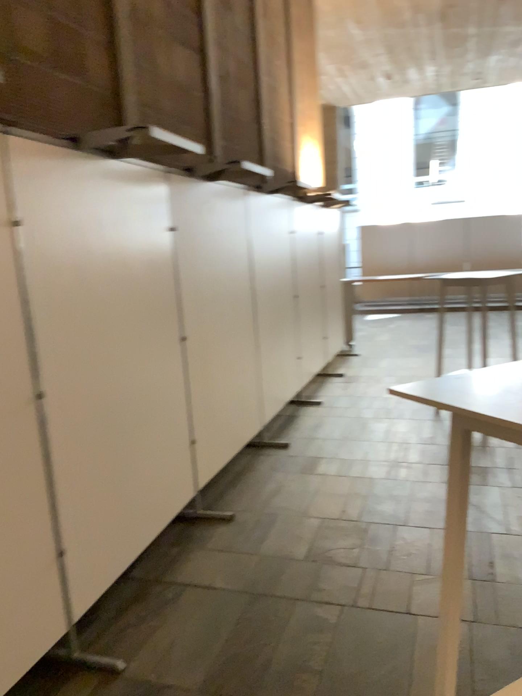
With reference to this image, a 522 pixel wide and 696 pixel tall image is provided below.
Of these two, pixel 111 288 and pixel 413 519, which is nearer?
pixel 111 288

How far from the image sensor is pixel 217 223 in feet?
12.2

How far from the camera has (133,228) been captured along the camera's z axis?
2711 mm

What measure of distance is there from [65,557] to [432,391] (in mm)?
1598

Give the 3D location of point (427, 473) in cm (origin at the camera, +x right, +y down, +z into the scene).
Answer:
(108, 86, 380)

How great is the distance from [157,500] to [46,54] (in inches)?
83.9

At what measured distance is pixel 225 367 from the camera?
386 centimetres

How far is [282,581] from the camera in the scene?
2666mm

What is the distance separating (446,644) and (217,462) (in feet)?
8.11

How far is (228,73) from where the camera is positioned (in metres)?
4.24

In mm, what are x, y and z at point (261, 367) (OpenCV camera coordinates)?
(9, 198, 4336)

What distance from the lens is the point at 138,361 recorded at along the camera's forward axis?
9.09ft

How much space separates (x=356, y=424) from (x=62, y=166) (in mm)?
3376

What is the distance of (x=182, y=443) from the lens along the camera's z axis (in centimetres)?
328

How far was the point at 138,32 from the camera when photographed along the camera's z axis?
3164 millimetres

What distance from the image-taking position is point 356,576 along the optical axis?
266 centimetres

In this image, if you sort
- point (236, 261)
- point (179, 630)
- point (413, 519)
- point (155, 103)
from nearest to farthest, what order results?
point (179, 630) → point (413, 519) → point (155, 103) → point (236, 261)

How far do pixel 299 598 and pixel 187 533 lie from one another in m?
0.90

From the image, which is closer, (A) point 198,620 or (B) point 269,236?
(A) point 198,620

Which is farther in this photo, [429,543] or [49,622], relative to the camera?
[429,543]

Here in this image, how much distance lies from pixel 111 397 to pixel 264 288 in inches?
79.7

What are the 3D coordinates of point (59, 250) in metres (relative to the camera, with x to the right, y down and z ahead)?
(-0.75, -0.34, 2.19)

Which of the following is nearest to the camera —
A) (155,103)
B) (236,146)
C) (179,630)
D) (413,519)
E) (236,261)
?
(179,630)
